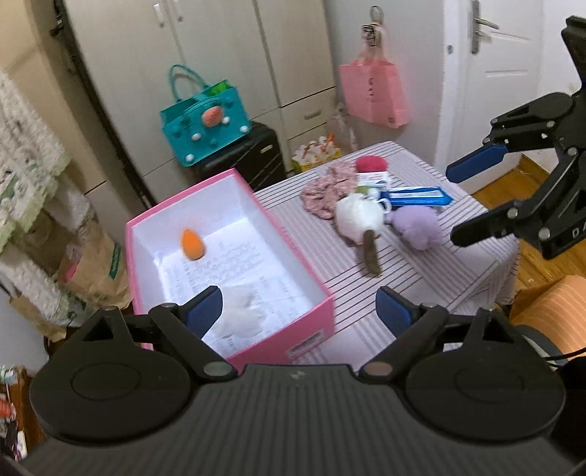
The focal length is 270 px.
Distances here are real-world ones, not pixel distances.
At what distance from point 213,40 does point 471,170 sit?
1.07 metres

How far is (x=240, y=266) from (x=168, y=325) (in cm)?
35.6

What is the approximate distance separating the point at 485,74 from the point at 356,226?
3.312ft

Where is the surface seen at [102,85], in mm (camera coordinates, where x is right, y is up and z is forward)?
(-705, 509, 713)

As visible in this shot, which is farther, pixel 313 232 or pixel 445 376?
pixel 313 232

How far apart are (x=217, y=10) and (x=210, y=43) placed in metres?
0.15

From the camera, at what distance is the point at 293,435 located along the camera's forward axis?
40 mm

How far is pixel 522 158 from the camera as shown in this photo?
53.05 inches

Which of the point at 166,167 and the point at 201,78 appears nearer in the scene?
the point at 201,78

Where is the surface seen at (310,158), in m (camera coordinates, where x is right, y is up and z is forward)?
(0.072, 0.348, 1.400)

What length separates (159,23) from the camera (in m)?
0.70

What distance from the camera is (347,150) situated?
1.42 meters

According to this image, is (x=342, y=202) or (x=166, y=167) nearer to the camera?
(x=342, y=202)

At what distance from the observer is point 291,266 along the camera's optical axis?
1.184 ft

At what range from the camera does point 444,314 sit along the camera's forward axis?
0.276 ft

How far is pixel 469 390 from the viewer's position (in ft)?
0.15

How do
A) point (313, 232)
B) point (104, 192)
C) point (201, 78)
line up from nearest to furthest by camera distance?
point (313, 232), point (201, 78), point (104, 192)

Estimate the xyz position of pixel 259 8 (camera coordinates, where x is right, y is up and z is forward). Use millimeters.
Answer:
(-151, 901, 868)

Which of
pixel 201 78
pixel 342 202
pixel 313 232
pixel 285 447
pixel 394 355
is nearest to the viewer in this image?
pixel 285 447

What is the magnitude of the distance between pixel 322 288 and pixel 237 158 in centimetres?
82.4

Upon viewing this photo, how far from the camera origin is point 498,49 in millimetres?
722

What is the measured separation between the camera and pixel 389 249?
1.357 feet

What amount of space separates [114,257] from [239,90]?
0.91 m
